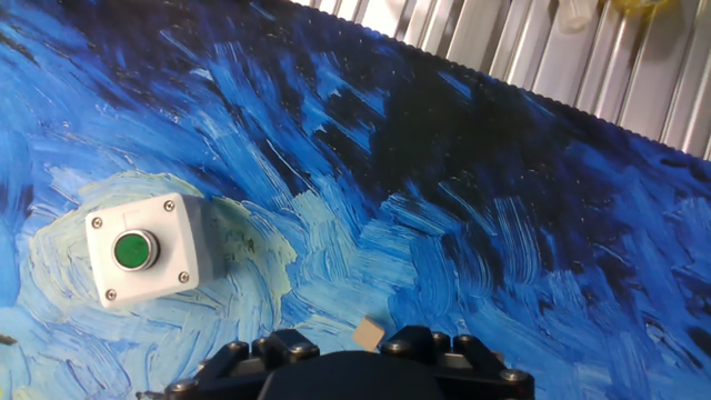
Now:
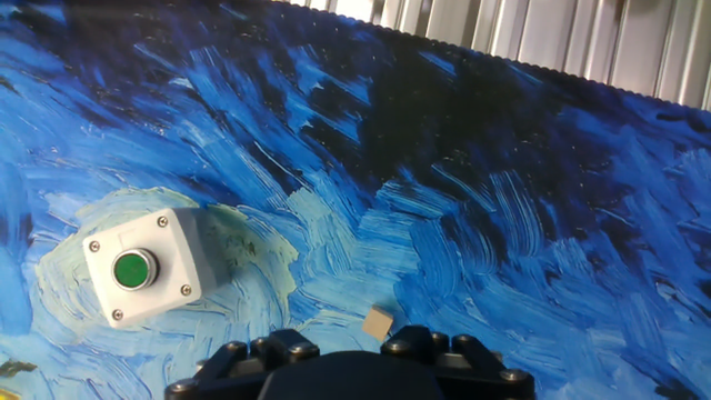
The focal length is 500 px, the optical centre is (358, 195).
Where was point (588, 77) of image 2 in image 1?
[598, 115]
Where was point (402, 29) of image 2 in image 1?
[424, 48]
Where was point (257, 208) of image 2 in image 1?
[261, 205]
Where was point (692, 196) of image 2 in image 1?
[688, 242]
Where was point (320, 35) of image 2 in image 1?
[344, 44]
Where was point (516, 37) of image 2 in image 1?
[532, 69]
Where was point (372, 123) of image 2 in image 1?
[385, 136]
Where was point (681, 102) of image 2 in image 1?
[685, 150]
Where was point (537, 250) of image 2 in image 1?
[533, 279]
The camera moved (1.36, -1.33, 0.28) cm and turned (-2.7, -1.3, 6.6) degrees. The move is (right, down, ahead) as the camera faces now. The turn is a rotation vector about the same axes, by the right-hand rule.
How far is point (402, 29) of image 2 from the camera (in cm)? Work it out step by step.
In image 1: (424, 48)
Lens distortion: small
With the camera's turn undone = (424, 48) rotated by (2.7, 1.3, -6.6) degrees = (418, 14)
Parallax in x = 418 - 402 = 16 px
Pixels from centre = 418 - 358 = 60 px
Depth = (focal length · move right - pixels from centre · move ahead) / parallax = (500 · 1.36 - 60 · 0.28) / 16 = (680 - 16.8) / 16 = 663.2 / 16 = 41.5 cm
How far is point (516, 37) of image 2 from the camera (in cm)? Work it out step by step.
In image 1: (532, 69)
Lens distortion: small
With the camera's turn undone = (532, 69) rotated by (2.7, 1.3, -6.6) degrees = (530, 22)
Parallax in y = 22 - 37 = -15 px
Pixels from centre = 22 - 195 = -173 px
Depth = (focal length · move down - pixels from centre · move ahead) / parallax = (500 · (-1.33) - (-173) · 0.28) / (-15) = (-665 - (-48.44)) / (-15) = -616.56 / (-15) = 41.1 cm
